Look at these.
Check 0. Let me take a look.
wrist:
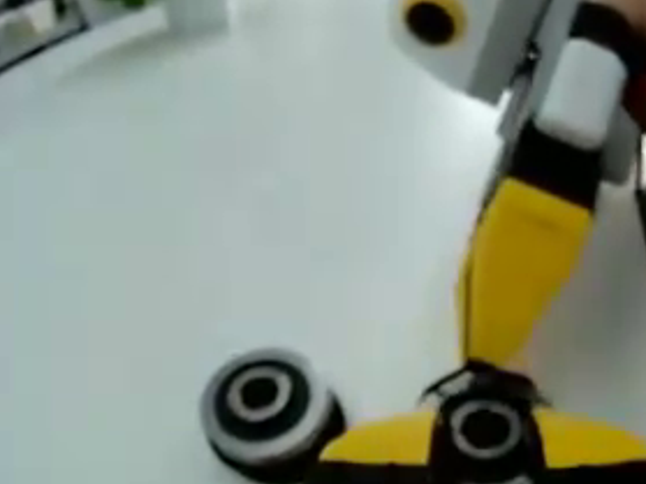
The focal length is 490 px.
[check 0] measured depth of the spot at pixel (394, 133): 0.320 m
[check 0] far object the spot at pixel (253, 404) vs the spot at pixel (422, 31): The spot at pixel (422, 31)
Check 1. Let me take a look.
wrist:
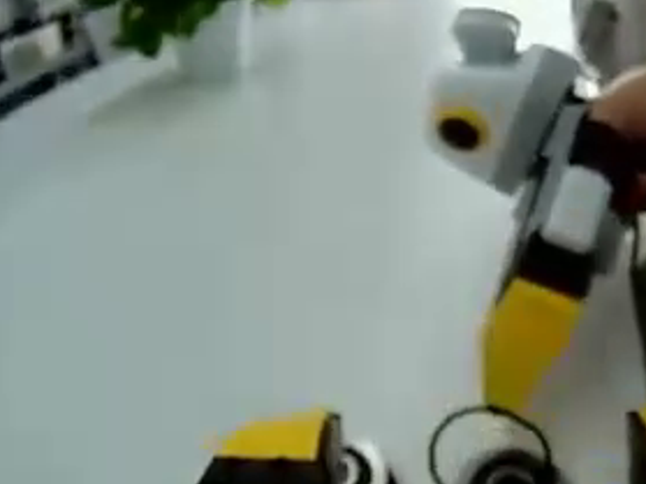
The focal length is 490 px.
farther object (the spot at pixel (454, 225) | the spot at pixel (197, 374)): The spot at pixel (454, 225)
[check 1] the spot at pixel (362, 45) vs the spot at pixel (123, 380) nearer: The spot at pixel (123, 380)
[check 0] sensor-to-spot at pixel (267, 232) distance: 0.249 m
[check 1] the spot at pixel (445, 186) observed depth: 0.379 m
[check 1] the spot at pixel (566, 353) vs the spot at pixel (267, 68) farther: The spot at pixel (267, 68)
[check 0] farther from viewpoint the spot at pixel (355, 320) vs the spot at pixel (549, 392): The spot at pixel (355, 320)
